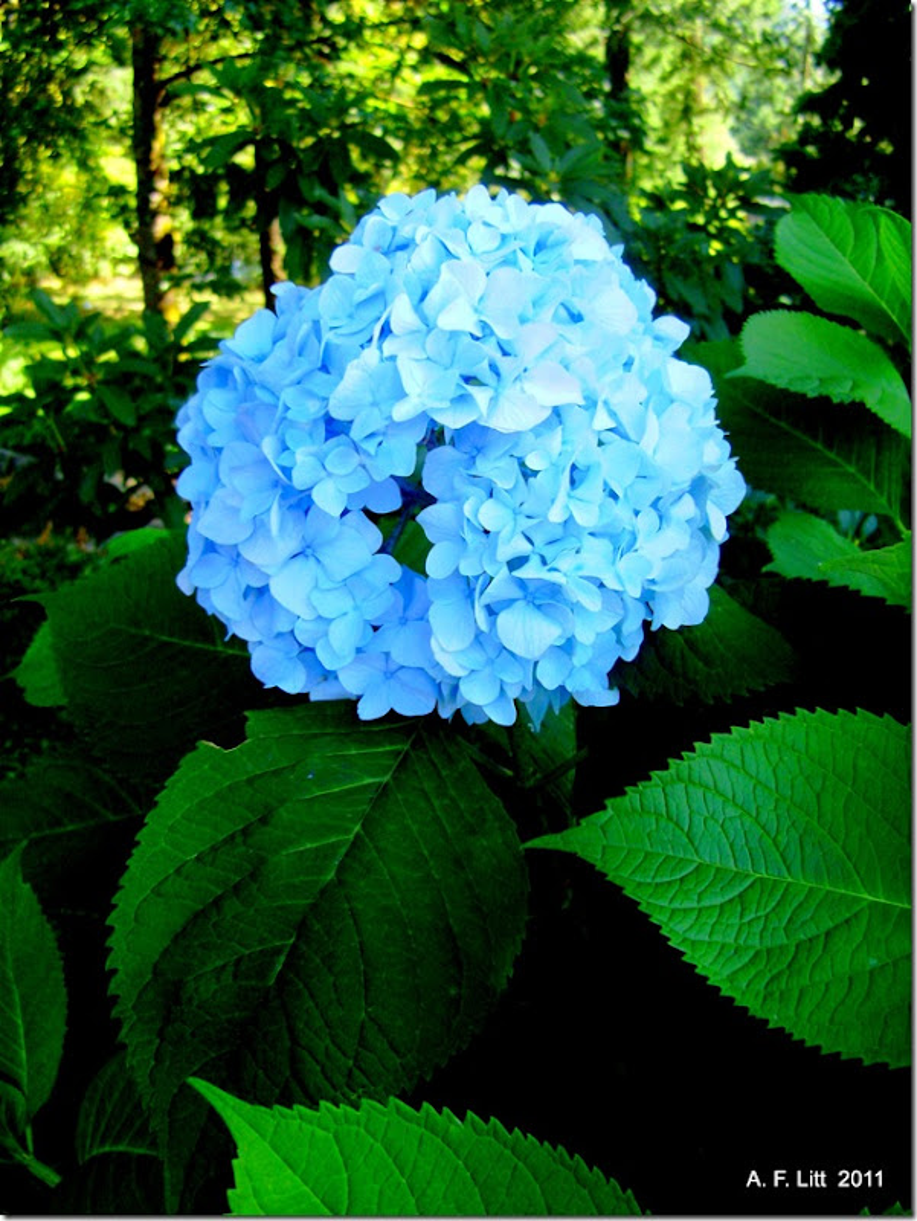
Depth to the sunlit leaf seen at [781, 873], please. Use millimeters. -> About 411mm
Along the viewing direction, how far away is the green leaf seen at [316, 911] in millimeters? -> About 437mm
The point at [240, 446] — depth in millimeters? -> About 437mm
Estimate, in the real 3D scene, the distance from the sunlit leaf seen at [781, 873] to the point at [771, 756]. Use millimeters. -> About 33mm
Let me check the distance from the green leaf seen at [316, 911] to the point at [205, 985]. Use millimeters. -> About 37mm
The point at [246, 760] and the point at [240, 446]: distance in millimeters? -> About 93mm
